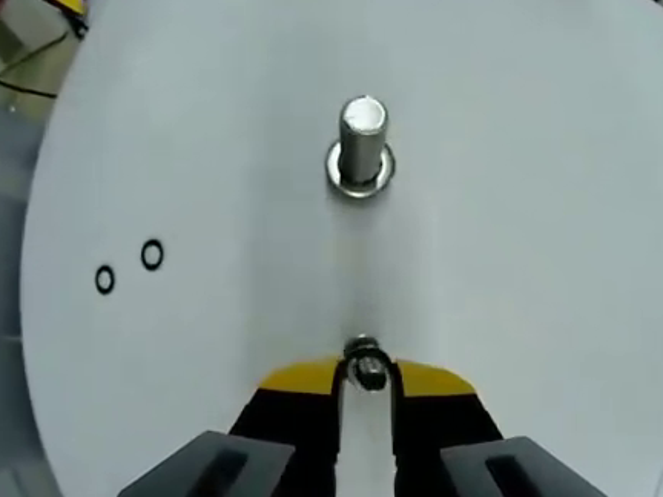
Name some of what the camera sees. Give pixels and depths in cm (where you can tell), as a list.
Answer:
- large upright bolt (361, 138): 11.3 cm
- small metal ring (367, 367)

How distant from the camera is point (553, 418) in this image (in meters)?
0.148

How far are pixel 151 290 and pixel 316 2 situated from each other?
9.32 inches

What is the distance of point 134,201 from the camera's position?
180mm

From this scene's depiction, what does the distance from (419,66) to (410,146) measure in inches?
2.52

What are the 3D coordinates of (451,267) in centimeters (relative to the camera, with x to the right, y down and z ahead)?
(6.4, 1.1, 16.6)

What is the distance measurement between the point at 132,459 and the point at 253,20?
1.071 ft

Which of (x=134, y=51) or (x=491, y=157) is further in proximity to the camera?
(x=134, y=51)

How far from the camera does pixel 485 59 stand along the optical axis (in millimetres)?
188

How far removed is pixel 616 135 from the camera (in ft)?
0.576

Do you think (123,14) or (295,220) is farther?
(123,14)

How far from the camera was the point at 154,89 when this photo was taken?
0.193 meters

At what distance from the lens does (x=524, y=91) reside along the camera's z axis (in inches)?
7.21

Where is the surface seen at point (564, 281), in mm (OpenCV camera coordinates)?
(140, 23, 161)

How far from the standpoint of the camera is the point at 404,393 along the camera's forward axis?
8.7cm

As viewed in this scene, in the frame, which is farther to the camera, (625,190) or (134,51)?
(134,51)

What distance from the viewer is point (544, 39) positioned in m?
0.192

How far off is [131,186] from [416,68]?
0.204 m
